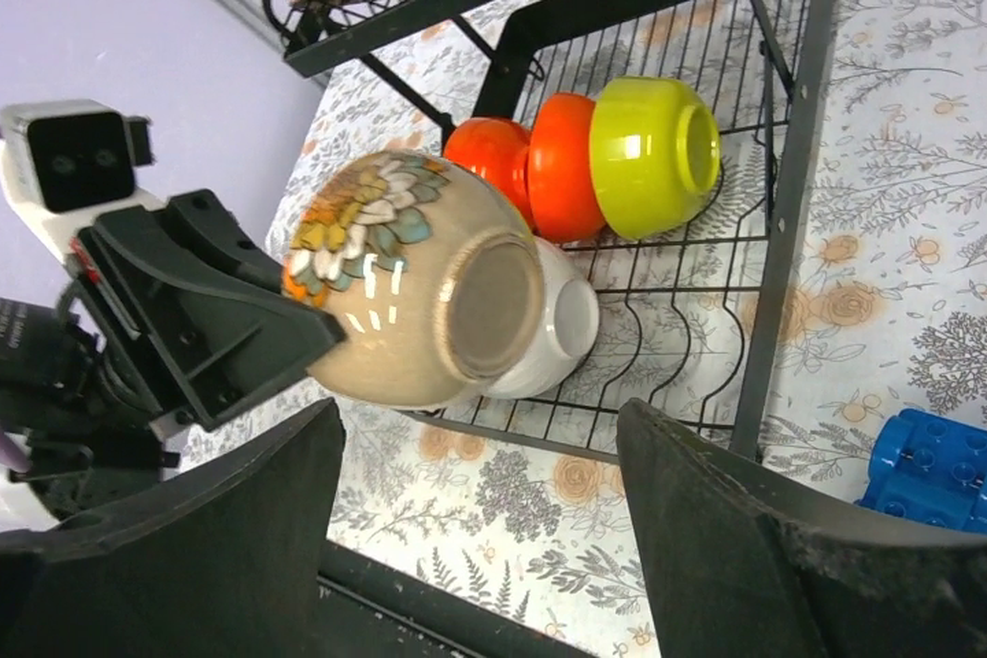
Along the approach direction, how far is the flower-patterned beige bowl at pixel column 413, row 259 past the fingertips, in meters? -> 0.069 m more.
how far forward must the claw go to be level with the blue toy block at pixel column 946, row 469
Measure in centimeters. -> It's 5.0 cm.
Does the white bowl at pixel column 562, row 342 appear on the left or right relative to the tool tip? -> Hmm, right.
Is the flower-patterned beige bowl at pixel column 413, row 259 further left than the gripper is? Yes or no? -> Yes.
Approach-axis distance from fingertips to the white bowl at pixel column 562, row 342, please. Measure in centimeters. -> It's 15.9 cm.
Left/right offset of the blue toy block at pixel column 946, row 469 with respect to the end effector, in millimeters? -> Just about 225 mm right.
